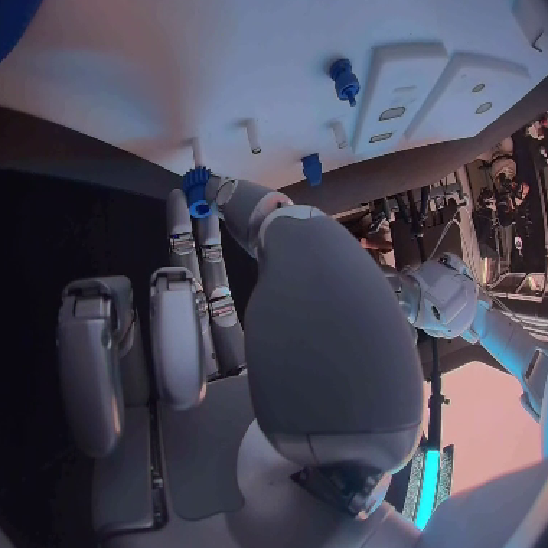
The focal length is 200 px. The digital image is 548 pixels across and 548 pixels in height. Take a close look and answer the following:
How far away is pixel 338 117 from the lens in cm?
14.0

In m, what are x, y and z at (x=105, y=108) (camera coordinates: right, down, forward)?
(-0.091, -0.073, 0.065)

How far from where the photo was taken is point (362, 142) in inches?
6.79

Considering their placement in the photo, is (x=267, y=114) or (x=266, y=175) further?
(x=266, y=175)

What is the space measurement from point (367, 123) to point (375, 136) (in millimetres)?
33

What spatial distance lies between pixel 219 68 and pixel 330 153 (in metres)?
0.162

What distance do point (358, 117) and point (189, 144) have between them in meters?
0.144

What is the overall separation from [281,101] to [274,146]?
2.19 inches

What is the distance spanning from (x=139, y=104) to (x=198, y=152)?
0.052 metres

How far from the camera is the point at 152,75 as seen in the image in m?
0.063

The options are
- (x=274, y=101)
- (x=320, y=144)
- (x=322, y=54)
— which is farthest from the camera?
(x=320, y=144)

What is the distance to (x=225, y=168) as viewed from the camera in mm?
182

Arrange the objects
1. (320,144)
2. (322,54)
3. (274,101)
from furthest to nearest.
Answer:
(320,144), (274,101), (322,54)

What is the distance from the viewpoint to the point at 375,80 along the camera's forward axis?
9.3 cm

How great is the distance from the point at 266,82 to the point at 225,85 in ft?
0.080

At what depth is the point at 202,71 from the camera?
0.239 ft

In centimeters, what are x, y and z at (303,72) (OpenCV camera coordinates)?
(2.0, -9.5, 9.1)

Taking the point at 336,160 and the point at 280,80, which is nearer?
the point at 280,80

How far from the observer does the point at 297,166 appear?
223 millimetres

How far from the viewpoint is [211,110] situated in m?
0.102

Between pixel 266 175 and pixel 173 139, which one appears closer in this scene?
pixel 173 139

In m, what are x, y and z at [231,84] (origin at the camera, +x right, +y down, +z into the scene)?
(-0.022, -0.085, 0.087)

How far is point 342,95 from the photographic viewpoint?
0.095 meters
